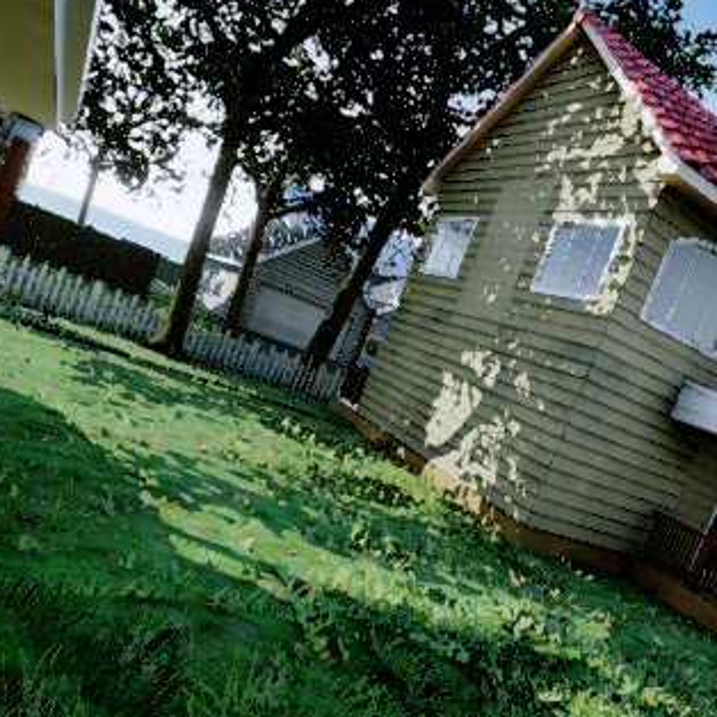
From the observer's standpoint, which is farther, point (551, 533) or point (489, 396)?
point (489, 396)

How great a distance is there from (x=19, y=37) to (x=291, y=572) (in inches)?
177

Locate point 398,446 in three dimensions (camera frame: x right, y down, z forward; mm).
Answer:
(962, 1947, 15882)

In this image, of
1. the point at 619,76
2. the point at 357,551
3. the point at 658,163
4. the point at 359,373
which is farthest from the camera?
the point at 359,373

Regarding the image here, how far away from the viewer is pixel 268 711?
13.8ft

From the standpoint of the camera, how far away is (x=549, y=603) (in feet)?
27.8

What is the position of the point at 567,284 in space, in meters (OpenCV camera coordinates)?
(3.66, -1.27, 12.37)

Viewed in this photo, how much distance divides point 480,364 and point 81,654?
1054 centimetres

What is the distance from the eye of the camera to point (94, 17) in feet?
11.3

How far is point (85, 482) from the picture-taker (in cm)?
728

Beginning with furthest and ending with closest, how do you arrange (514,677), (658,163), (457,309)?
(457,309) → (658,163) → (514,677)

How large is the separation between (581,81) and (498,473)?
7.77m

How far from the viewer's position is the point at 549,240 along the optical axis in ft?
43.4

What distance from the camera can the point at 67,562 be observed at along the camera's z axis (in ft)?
17.8

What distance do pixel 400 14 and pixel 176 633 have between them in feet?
62.3

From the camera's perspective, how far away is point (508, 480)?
11.9m

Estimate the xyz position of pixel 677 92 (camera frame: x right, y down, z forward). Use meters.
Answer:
(6.21, -5.12, 13.85)

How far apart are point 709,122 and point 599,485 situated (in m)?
7.55

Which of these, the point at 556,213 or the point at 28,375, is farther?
the point at 556,213

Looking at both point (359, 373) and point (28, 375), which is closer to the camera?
point (28, 375)

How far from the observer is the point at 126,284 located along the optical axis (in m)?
35.6

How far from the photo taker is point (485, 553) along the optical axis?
9422mm

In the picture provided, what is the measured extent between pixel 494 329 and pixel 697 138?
15.9 feet
